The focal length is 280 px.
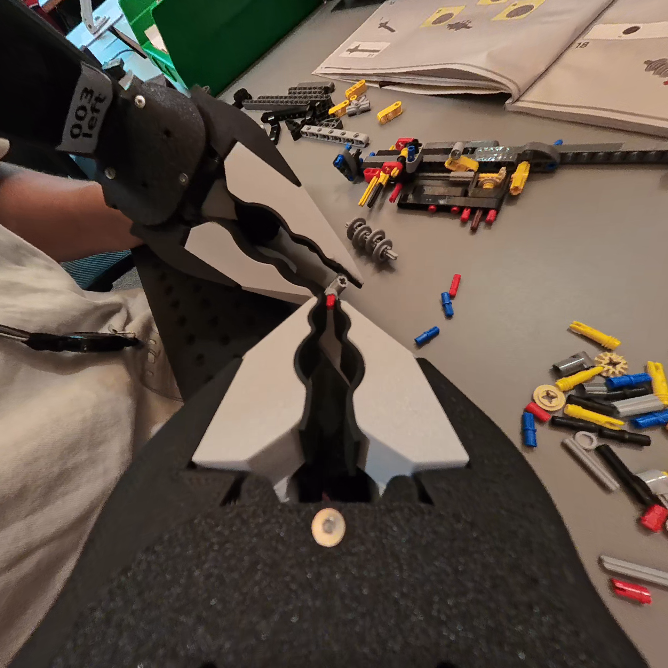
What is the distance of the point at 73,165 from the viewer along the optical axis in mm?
917

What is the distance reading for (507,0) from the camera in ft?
0.873

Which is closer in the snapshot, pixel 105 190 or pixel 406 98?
pixel 105 190

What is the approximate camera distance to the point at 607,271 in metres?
0.156

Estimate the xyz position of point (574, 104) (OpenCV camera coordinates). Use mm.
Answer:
(171, -163, 199)

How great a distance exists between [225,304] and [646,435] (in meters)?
0.251

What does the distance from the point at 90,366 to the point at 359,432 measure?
0.191 meters

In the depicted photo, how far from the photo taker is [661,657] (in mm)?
101

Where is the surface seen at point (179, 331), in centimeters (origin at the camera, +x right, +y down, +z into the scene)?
(-12.3, -0.2, 22.3)

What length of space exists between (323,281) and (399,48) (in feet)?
0.936

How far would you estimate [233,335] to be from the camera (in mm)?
202

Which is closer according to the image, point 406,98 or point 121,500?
point 121,500

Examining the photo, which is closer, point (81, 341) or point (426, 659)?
point (426, 659)

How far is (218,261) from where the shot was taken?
0.166 m

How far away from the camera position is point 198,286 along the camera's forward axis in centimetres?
23.6

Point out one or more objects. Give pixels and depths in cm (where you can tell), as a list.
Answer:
- green bin (224,39): 38.6 cm
- red pin (330,301)

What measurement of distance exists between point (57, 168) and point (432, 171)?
1.256m

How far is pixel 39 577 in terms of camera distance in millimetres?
118
